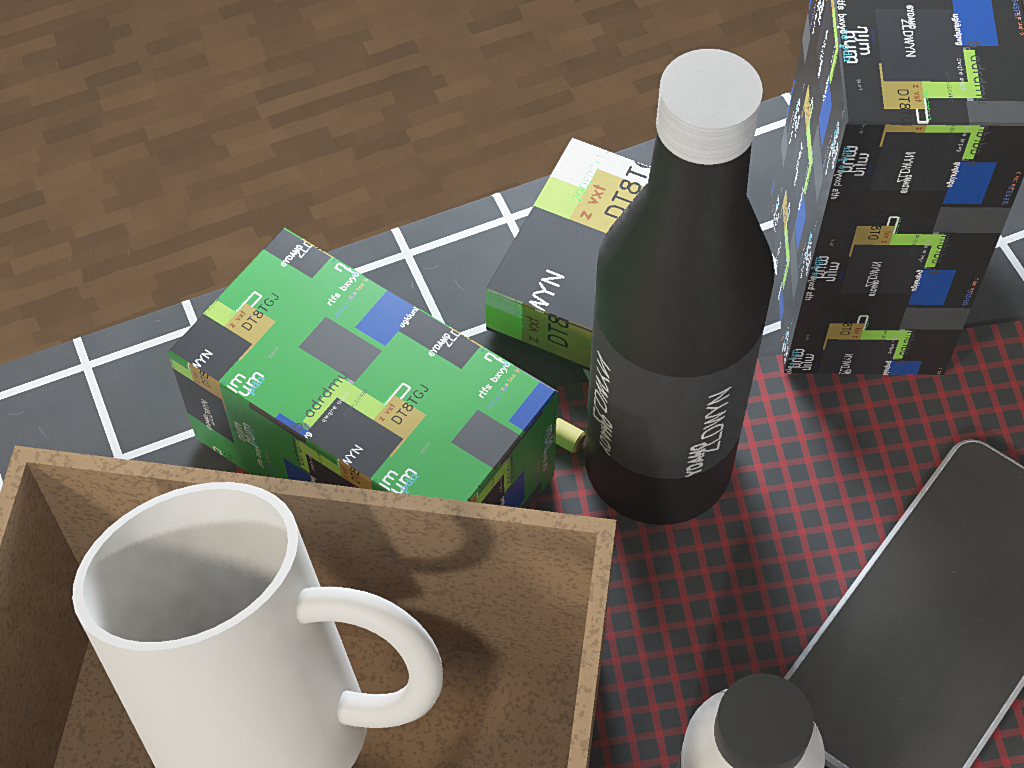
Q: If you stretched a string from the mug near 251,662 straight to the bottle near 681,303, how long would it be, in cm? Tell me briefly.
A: From the mug near 251,662 to the bottle near 681,303 it is 18.2 cm.
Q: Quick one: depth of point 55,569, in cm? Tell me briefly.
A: Point 55,569 has a depth from the camera of 62.9 cm.
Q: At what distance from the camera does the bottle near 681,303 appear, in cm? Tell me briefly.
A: In this image, the depth of the bottle near 681,303 is roughly 57.7 cm.
